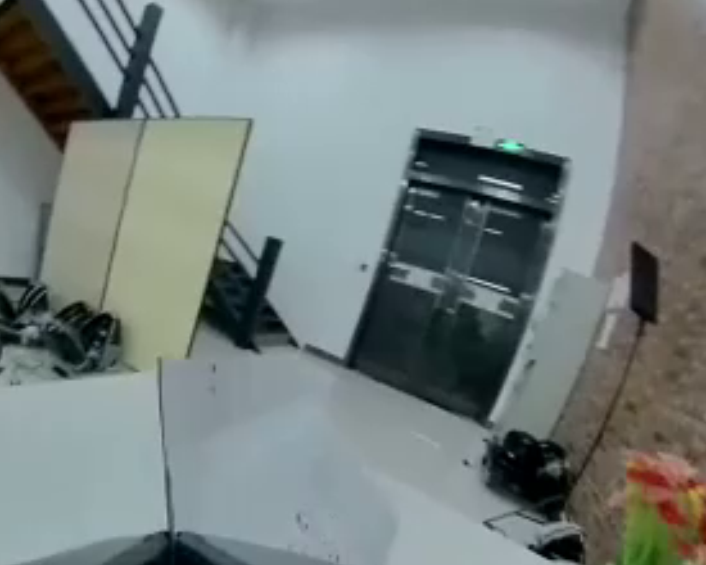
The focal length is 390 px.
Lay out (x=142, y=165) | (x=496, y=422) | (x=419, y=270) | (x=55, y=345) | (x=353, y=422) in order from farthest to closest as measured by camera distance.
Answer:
(x=419, y=270) > (x=496, y=422) > (x=353, y=422) > (x=142, y=165) > (x=55, y=345)

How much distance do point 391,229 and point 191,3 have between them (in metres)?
4.27

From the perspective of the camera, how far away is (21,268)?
336.5 centimetres

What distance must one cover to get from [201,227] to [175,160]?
1.746 ft

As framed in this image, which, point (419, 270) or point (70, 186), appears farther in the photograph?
point (419, 270)

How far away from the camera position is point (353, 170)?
18.137 feet

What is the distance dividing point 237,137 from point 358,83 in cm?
389.8

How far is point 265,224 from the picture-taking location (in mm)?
5701

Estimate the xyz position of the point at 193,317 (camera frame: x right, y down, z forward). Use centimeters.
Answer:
(-95.9, 20.1, 224.7)

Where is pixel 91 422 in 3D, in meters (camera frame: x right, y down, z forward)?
(-0.272, 0.150, 0.329)

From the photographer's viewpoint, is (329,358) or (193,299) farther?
(329,358)

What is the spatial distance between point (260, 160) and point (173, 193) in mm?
3651

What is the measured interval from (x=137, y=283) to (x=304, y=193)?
140.49 inches

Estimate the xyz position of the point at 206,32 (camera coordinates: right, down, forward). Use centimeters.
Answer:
(-184.6, -388.6, 524.6)

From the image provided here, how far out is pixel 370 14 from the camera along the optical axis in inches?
219.53

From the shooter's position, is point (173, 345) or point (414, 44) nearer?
point (173, 345)

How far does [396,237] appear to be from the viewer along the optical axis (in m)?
5.38

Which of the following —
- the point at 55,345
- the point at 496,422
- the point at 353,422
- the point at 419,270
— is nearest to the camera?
the point at 55,345

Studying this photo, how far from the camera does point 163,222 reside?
236.1cm

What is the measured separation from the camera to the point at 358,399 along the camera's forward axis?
4.03m

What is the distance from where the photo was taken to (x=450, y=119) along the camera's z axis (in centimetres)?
528.3

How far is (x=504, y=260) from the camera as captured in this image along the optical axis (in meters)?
5.06

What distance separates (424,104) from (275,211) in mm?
2495
